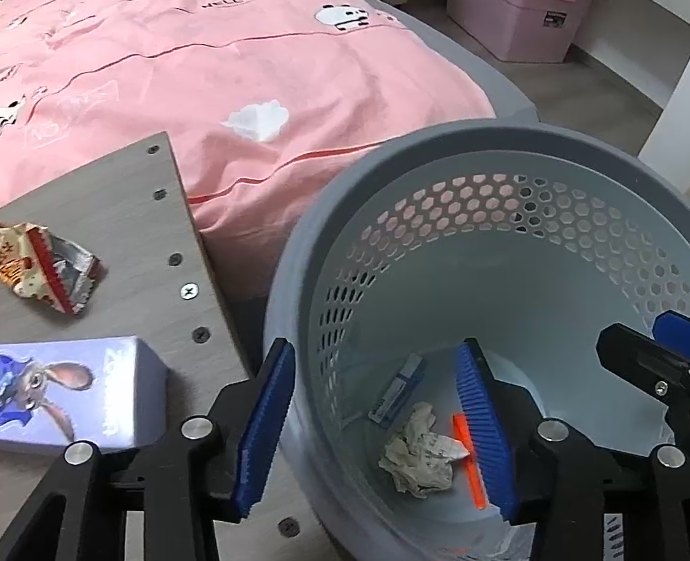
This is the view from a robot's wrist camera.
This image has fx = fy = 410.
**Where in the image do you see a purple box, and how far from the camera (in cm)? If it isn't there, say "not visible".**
column 39, row 395, 12.3 cm

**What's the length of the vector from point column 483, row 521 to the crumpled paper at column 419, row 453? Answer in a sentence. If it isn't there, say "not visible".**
I get 9.8 cm.

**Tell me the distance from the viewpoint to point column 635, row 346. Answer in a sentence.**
The depth is 12.0 cm.

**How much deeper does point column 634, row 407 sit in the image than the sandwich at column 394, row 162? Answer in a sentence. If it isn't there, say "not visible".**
not visible

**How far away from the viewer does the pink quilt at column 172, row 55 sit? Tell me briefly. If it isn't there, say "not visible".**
Estimated at 40.9 cm.

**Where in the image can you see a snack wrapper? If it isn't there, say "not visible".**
column 33, row 265

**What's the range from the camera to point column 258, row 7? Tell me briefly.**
Maybe 57.7 cm.

